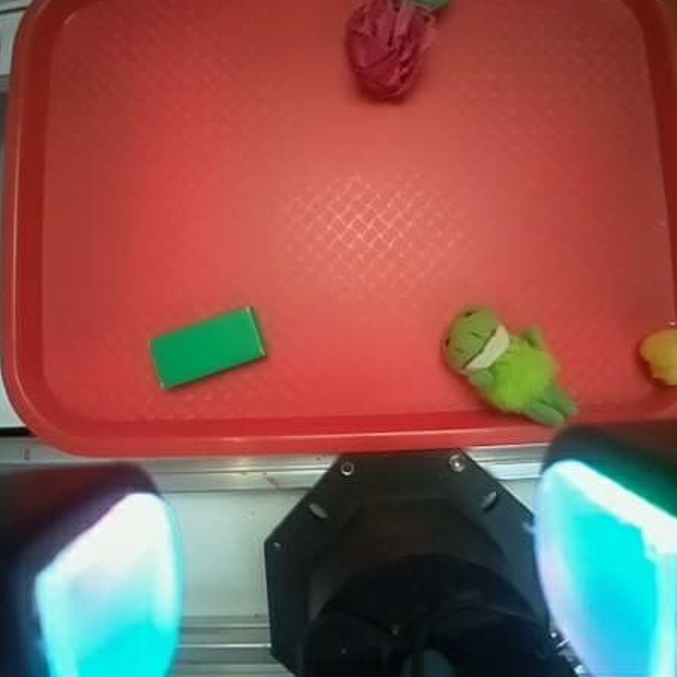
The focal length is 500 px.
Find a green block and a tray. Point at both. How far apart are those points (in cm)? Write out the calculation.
Green block: at (208, 344), depth ≈ 27.7 cm
Tray: at (86, 134), depth ≈ 29.0 cm
Difference across the image ≈ 14.9 cm
Depth difference = 29.0 − 27.7 = 1.3 cm
Total distance = √(difference across the image² + depth difference²) = √(14.9² + 1.3²) = 15.0 cm
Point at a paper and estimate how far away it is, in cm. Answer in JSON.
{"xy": [388, 42], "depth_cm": 26.7}
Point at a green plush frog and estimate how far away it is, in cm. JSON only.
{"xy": [504, 364], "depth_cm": 26.8}
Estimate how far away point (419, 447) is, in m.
0.271
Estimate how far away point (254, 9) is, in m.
0.298
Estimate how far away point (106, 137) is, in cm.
29.1
